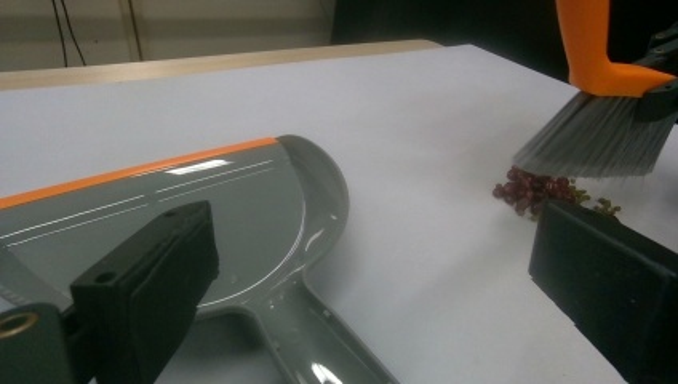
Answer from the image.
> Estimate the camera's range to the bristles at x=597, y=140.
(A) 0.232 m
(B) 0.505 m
(A)
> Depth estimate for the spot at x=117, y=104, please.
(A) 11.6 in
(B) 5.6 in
(A)
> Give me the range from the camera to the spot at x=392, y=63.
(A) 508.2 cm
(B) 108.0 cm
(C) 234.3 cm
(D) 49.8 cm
(D)
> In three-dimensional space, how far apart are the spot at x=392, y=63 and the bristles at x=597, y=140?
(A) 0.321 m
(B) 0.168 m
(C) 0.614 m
(A)
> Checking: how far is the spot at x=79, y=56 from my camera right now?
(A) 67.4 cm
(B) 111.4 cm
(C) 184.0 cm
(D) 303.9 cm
(B)
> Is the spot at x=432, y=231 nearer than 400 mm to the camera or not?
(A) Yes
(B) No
(A)
